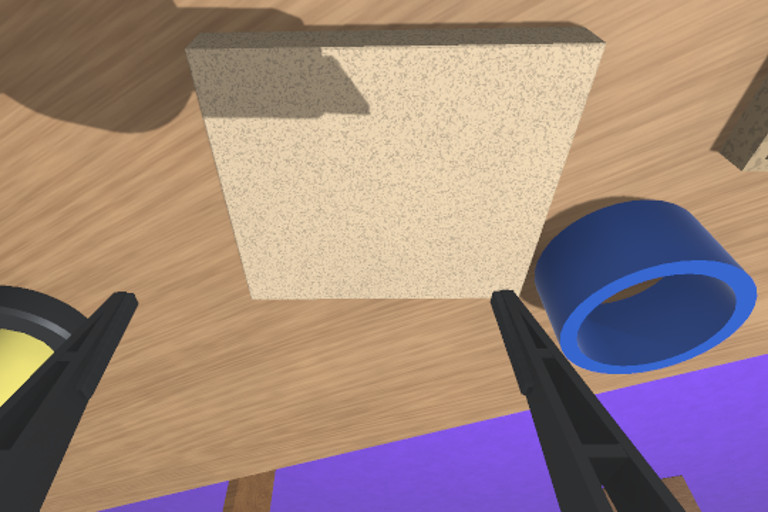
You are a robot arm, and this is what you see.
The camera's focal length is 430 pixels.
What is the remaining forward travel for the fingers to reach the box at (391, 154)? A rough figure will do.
10 cm.
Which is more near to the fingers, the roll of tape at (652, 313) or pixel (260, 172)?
Pixel (260, 172).
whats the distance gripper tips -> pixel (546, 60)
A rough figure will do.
13 cm.
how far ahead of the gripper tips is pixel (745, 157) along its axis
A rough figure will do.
10 cm.
